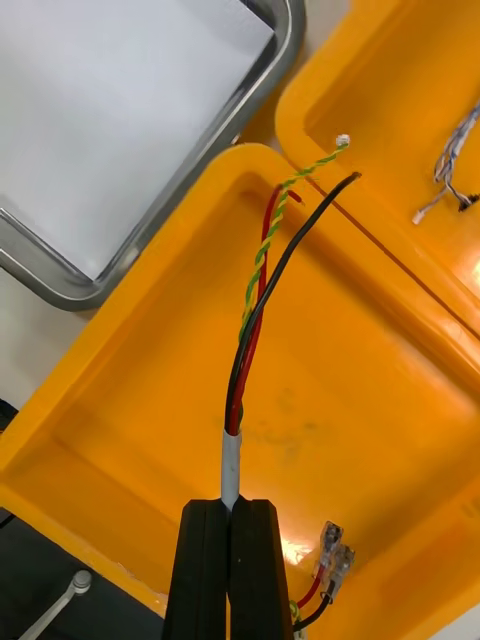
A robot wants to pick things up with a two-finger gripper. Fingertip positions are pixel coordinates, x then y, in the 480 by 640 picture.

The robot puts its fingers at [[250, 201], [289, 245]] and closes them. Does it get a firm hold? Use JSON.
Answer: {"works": false, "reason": "blocked"}

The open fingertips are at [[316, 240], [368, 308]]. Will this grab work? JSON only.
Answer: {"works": false, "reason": "misses"}

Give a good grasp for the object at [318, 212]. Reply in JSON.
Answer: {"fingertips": [[311, 178], [342, 218]]}

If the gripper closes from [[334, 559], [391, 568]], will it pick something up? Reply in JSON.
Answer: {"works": false, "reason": "finger_hits_object"}

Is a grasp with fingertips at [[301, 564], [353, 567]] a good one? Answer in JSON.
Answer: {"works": true}

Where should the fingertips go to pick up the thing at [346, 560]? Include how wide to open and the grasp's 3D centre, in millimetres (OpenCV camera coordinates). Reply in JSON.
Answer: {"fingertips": [[284, 570], [378, 543]], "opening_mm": 77, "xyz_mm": [77, 186, 306]}

